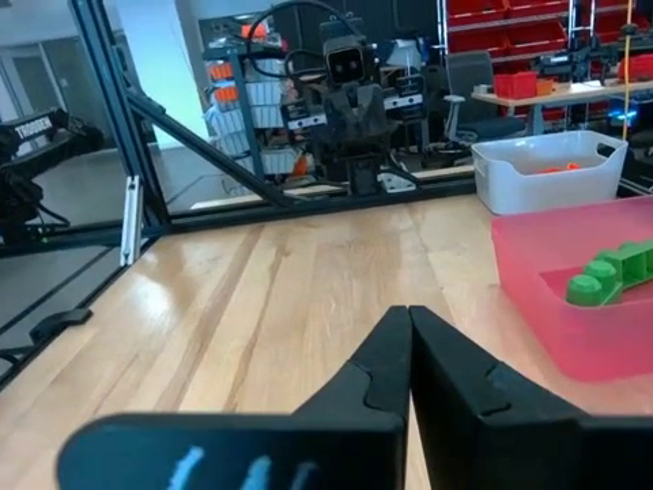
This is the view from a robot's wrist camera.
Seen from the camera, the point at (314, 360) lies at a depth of 0.370 m.
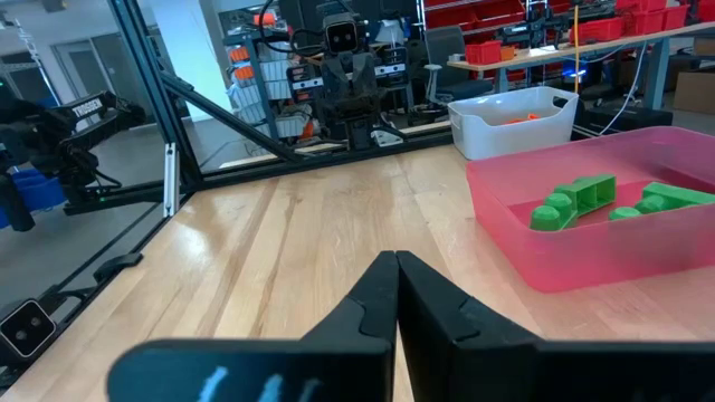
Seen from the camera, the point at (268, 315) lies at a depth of 0.344 m.
